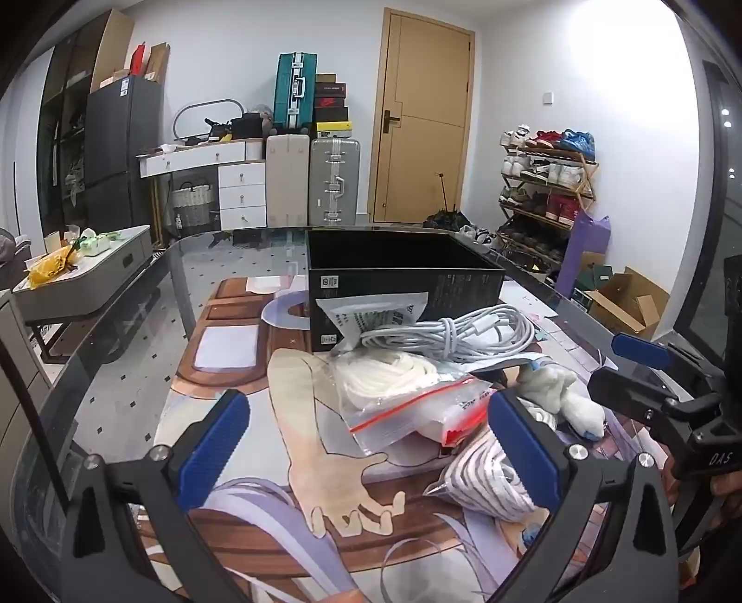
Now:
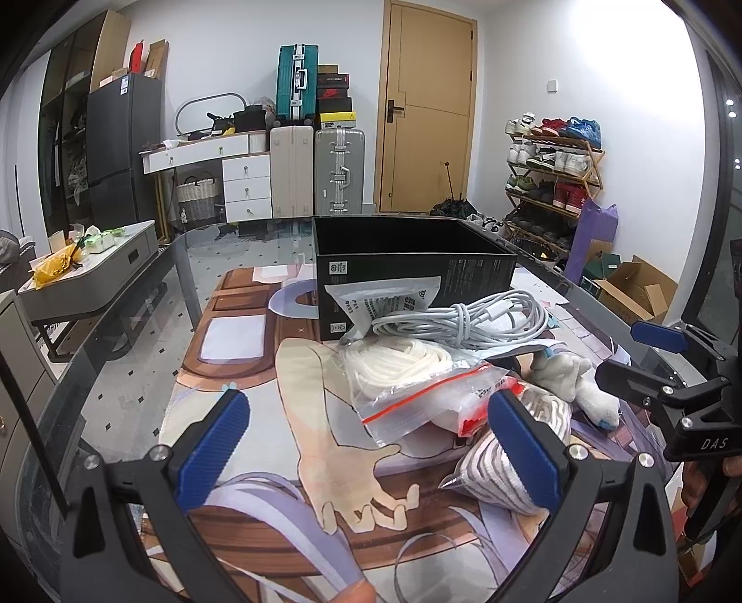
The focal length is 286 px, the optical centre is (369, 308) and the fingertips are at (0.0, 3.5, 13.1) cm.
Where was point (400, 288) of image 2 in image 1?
[389, 303]
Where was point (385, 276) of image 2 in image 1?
[374, 291]
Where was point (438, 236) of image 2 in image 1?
[428, 251]
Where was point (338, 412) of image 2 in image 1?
[327, 421]
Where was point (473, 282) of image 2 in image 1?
[461, 296]
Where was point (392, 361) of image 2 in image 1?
[380, 373]
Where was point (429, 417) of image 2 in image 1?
[414, 427]
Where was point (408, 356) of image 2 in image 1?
[396, 369]
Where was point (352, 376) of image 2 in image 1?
[341, 387]
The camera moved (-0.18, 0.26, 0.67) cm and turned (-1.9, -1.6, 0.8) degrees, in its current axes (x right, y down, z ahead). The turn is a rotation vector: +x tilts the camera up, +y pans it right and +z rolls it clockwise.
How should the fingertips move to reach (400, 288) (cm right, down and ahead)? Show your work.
Same point in image 1: (389, 303)
Lens distortion: small
With the camera's turn undone = (389, 303) rotated by (1.9, 1.6, -0.8) degrees = (397, 293)
Disparity in y = 293 − 288 = 5 px, too small to triangulate
Depth ≈ 16.7 cm
Right of the camera = (x − centre x) × depth ÷ focal length = (400 − 369) × 16.7 ÷ 286 = 1.8 cm
Down from the camera = (y − centre y) × depth ÷ focal length = (288 − 308) × 16.7 ÷ 286 = -1.2 cm
From the fingertips = (right, down, depth) − fingertips = (1.8, -1.2, 16.7) − (0.0, 3.5, 13.1) = (1.8, -4.7, 3.6) cm
Between the fingers? no
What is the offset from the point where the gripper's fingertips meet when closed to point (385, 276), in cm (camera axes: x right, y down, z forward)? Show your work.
Same point in image 1: (374, 291)
Lens distortion: small
With the camera's turn undone = (374, 291) rotated by (1.9, 1.6, -0.8) degrees = (382, 281)
Disparity in y = 281 − 276 = 5 px, too small to triangulate
Depth ≈ 21.5 cm
Right of the camera = (x − centre x) × depth ÷ focal length = (385 − 369) × 21.5 ÷ 286 = 1.2 cm
Down from the camera = (y − centre y) × depth ÷ focal length = (276 − 308) × 21.5 ÷ 286 = -2.4 cm
From the fingertips = (right, down, depth) − fingertips = (1.2, -2.4, 21.5) − (0.0, 3.5, 13.1) = (1.2, -5.9, 8.4) cm
Between the fingers? no
